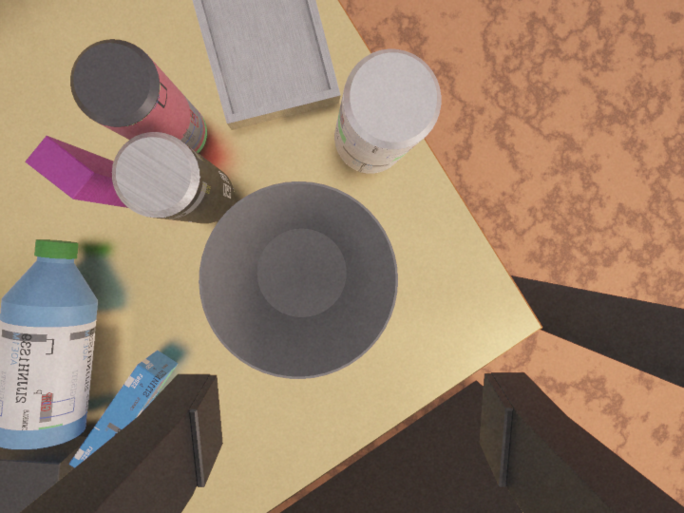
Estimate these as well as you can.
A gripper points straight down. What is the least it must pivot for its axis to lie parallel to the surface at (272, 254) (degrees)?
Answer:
90
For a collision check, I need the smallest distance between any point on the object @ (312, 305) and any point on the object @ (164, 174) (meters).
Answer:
0.012
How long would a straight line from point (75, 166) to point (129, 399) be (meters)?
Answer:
0.189
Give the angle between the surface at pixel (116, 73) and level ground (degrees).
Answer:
0
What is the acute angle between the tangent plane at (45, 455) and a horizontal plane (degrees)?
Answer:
90
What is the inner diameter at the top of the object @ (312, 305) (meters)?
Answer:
0.146
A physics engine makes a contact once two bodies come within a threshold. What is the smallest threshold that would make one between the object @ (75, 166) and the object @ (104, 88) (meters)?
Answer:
0.028
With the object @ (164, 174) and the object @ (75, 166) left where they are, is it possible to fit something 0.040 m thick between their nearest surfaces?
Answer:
nope
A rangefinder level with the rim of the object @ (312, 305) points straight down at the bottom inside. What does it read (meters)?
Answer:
0.075
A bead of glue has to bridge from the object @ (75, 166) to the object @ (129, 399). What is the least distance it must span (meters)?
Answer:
0.129
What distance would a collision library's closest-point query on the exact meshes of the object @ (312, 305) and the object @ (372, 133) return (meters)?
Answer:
0.032
